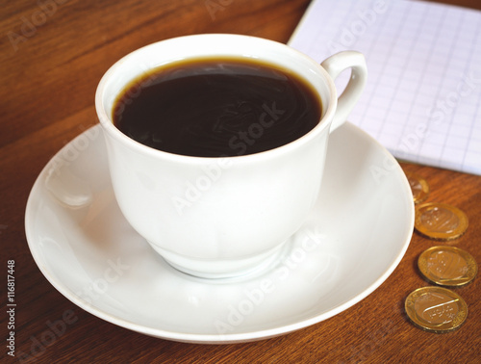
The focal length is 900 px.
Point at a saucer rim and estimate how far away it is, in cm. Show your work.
Position in the image: (198, 335)
Endpoints: (39, 269), (394, 269)
Size in the image = 394 - 39 = 355 px
Real size: about 11.7 cm
Depth = focal length * real size / size in the image = 900 * 11.7 / 355 = 29.7 cm
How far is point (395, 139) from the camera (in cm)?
42.7
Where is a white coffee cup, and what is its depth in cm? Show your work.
Position in the image: (222, 188)
Endpoints: (141, 234), (359, 53)
Size in the image = sqrt((359 - 141)^2 + (234 - 53)^2) = 283 px
Real size: about 10.0 cm
Depth = focal length * real size / size in the image = 900 * 10.0 / 283 = 31.8 cm
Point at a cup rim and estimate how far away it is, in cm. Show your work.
Position in the image: (238, 158)
Endpoints: (95, 108), (336, 100)
Size in the image = sqrt((336 - 95)^2 + (108 - 100)^2) = 241 px
Real size: about 8.3 cm
Depth = focal length * real size / size in the image = 900 * 8.3 / 241 = 31.0 cm
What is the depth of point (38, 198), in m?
0.354
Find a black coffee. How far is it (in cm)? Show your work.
Position in the image: (216, 108)
Endpoints: (114, 110), (320, 106)
Size in the image = sqrt((320 - 114)^2 + (110 - 106)^2) = 206 px
Real size: about 7.9 cm
Depth = focal length * real size / size in the image = 900 * 7.9 / 206 = 34.5 cm
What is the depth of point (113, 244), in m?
0.357
